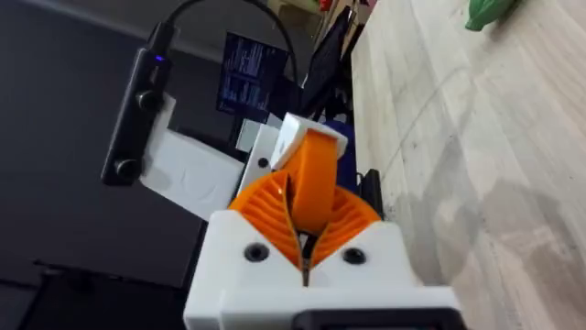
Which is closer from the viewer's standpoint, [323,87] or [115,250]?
[323,87]

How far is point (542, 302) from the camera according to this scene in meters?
0.207

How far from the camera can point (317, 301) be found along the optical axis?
0.104 metres

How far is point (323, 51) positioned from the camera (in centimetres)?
116.7

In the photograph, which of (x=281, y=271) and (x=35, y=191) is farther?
(x=35, y=191)

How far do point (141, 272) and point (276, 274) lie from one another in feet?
6.992

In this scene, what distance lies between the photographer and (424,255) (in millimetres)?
334

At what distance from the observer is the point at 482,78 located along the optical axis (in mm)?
324

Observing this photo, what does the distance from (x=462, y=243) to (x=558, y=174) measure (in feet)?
0.315

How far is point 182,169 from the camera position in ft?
0.953

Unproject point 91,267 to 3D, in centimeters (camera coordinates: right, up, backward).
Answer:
(-116.7, -60.7, -189.7)

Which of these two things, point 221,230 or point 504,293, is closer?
point 221,230

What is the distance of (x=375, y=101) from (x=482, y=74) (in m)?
0.266

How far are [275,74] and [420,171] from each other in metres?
1.807

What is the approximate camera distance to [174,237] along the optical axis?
2118 millimetres

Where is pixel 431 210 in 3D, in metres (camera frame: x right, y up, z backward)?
(0.138, -0.051, -0.343)

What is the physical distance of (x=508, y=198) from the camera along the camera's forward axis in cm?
25.4

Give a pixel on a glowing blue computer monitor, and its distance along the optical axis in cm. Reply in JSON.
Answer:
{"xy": [249, 78], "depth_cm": 212.7}
